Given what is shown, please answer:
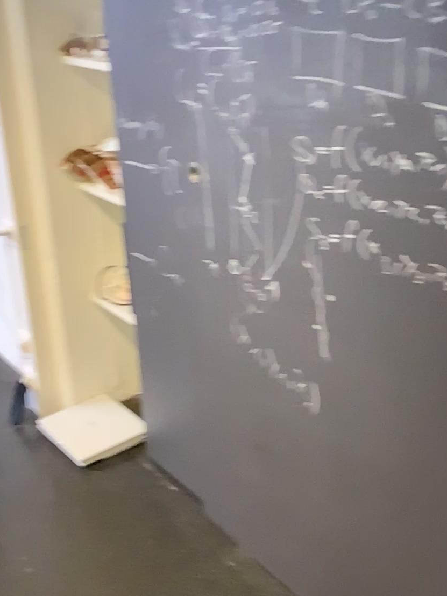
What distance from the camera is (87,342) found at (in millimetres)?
3090

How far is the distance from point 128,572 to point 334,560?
0.61 m

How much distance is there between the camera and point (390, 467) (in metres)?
1.75

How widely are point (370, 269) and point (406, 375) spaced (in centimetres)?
21

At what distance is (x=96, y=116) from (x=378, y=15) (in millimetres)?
1517

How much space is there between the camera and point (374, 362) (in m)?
1.71

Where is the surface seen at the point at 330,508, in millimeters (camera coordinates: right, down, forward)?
(247, 486, 1980)

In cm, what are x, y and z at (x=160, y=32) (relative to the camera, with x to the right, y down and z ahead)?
(-15, -65, 210)

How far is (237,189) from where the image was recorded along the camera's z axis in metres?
1.96

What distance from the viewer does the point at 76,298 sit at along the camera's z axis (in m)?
3.01

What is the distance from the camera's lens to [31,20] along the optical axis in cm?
265

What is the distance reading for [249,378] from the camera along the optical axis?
6.99 ft

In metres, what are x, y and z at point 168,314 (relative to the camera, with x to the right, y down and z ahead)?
(-0.16, 0.05, 2.46)

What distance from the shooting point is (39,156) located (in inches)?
110

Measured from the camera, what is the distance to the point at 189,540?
8.01ft

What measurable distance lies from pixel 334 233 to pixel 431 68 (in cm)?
43
